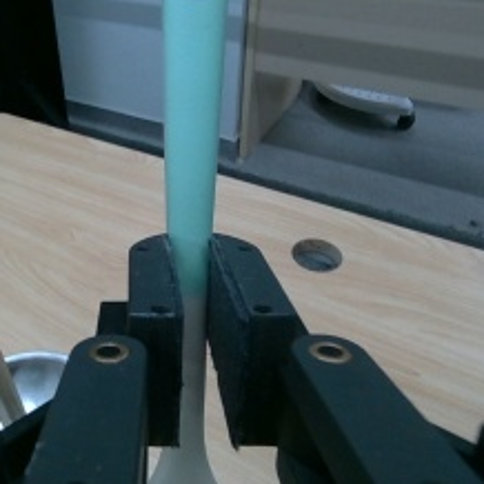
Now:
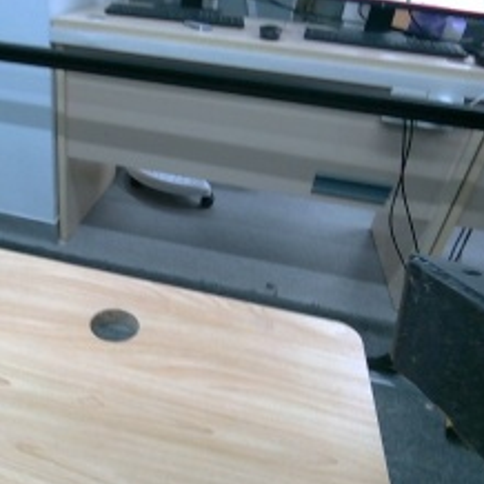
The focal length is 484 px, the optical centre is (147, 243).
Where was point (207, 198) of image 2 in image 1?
[406, 118]
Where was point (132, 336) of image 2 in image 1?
[334, 268]
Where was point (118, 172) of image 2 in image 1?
[304, 86]
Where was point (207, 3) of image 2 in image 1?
out of view
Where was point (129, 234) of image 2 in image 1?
[312, 155]
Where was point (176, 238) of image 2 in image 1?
[365, 162]
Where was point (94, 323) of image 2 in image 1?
[294, 250]
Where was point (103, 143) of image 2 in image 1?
[294, 55]
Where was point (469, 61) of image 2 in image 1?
out of view
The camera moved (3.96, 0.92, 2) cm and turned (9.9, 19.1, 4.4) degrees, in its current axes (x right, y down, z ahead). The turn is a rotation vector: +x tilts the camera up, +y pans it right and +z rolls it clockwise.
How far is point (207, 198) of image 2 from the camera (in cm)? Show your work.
Same point in image 1: (406, 118)
Lens distortion: small
Corrected for the turn = (406, 118) rotated by (-9.9, -19.1, -4.4) degrees = (214, 202)
Parallax in x = 214 − 207 = 7 px, too small to triangulate
Estimated depth ≈ 201.4 cm
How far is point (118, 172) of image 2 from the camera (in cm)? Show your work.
Same point in image 1: (304, 86)
Lens distortion: small
Corrected for the turn = (304, 86) rotated by (-9.9, -19.1, -4.4) degrees = (126, 175)
Parallax in x = 126 − 118 = 8 px, too small to triangulate
Estimated depth ≈ 225.1 cm
